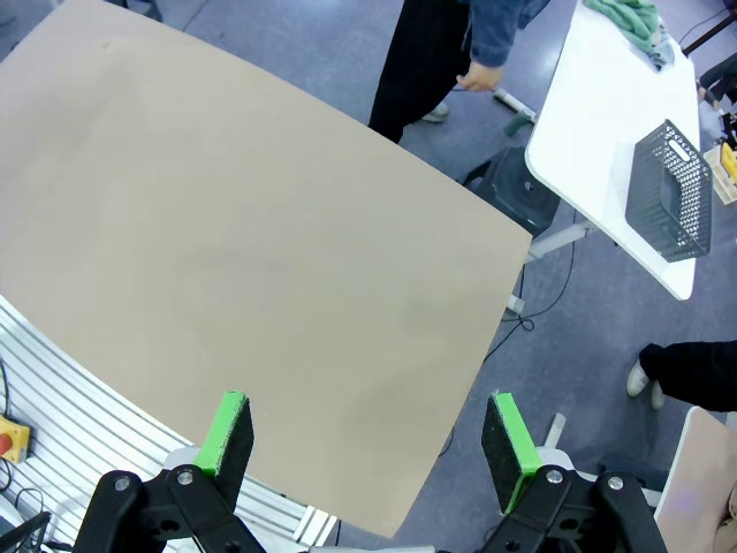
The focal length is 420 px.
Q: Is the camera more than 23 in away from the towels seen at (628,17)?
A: yep
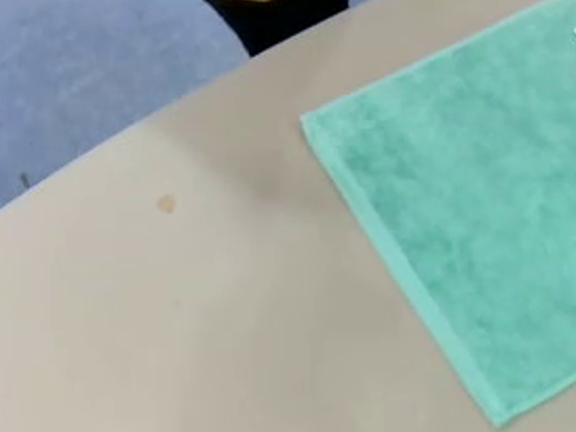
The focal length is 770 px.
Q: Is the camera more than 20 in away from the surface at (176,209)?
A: yep
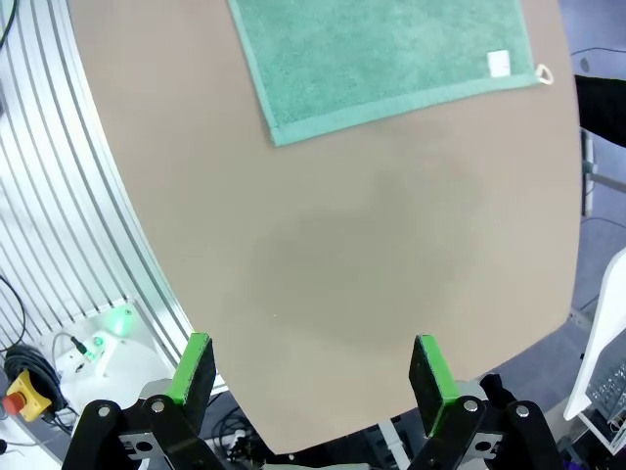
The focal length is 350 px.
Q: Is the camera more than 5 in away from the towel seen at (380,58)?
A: yep
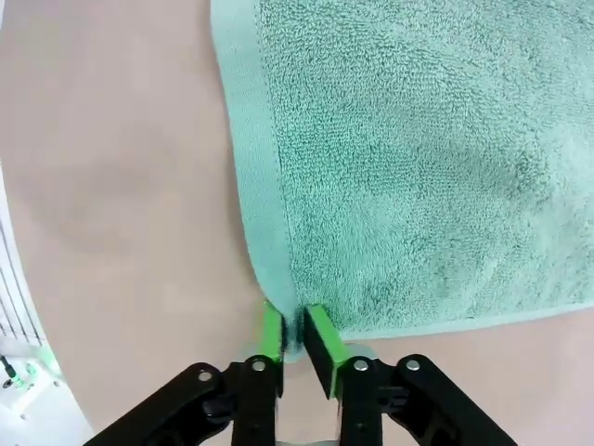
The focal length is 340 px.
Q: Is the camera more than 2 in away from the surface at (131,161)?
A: yep
